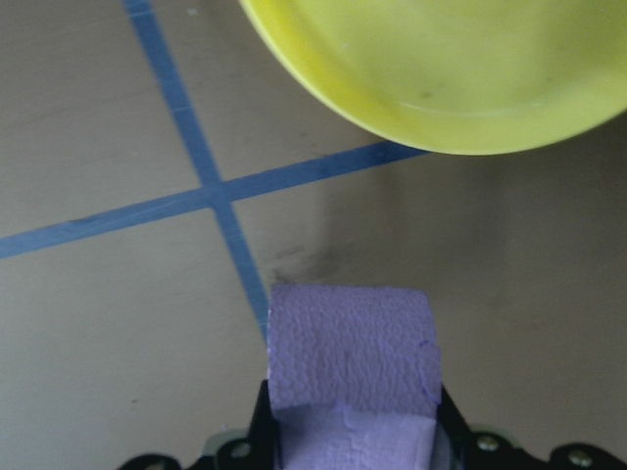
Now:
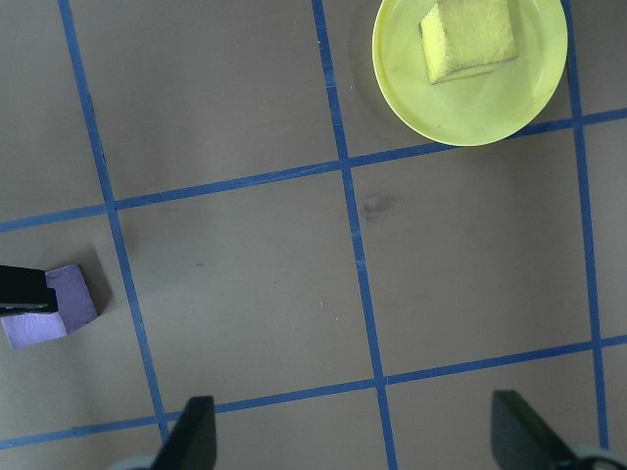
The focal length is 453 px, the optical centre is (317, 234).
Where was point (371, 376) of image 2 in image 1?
out of view
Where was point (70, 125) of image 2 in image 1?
out of view
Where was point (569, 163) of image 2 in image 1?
out of view
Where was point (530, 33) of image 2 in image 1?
out of view
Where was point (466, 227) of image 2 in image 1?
[486, 298]
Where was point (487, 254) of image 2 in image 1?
[525, 339]
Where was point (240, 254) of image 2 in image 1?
[55, 364]
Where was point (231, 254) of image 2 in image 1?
[39, 365]
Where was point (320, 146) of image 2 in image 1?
[158, 162]
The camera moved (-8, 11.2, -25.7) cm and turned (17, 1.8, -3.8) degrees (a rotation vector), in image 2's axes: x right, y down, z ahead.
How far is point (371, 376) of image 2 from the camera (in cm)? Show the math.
In image 1: out of view, so can't triangulate
Depth by eye ≈ 49.6 cm
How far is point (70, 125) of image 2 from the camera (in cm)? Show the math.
In image 1: out of view, so can't triangulate
Depth by eye ≈ 45.2 cm
